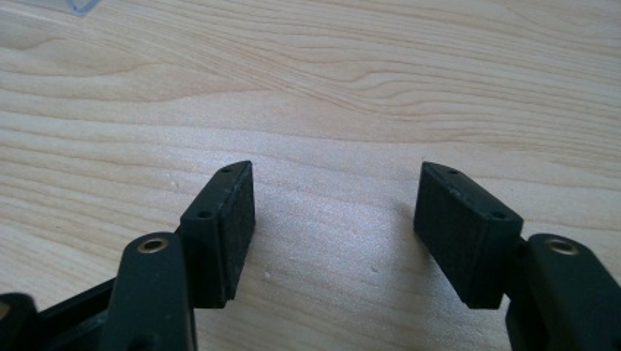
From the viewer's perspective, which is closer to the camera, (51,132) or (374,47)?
(51,132)

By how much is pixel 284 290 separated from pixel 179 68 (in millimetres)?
108

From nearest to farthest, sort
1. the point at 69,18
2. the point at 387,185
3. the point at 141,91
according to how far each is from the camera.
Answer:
the point at 387,185 < the point at 141,91 < the point at 69,18

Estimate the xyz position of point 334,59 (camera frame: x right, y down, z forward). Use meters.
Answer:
(0.013, -0.054, 0.145)

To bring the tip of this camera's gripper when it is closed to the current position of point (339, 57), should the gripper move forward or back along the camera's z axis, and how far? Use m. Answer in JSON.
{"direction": "forward", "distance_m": 0.036}

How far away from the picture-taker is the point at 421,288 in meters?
0.097

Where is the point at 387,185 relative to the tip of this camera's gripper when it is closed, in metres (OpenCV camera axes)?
(0.020, 0.000, 0.004)

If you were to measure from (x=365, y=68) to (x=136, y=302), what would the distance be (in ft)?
0.419

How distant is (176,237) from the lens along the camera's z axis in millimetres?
64

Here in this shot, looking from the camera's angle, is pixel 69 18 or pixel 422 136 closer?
pixel 422 136

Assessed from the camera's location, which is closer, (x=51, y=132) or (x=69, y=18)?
(x=51, y=132)

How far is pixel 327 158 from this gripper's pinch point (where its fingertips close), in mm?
14

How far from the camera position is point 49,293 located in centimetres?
9.6

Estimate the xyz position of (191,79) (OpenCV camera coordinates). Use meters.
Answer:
(-0.051, -0.042, 0.139)

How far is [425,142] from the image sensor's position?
4.86 inches

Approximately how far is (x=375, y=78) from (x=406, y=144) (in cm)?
3.6

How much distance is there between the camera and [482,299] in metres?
0.069

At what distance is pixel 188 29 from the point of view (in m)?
0.155

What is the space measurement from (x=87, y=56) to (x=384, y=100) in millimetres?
138

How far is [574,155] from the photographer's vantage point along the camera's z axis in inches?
4.75

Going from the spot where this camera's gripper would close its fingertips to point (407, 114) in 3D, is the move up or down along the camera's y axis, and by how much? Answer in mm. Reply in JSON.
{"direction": "up", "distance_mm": 29}

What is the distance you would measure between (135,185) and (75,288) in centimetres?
3.7

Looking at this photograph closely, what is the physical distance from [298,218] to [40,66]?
0.455 ft

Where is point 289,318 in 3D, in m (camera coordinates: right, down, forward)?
(-0.005, 0.042, 0.093)

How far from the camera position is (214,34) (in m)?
0.153

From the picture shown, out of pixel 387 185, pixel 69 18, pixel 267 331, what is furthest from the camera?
pixel 69 18

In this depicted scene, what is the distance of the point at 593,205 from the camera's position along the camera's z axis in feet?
0.363
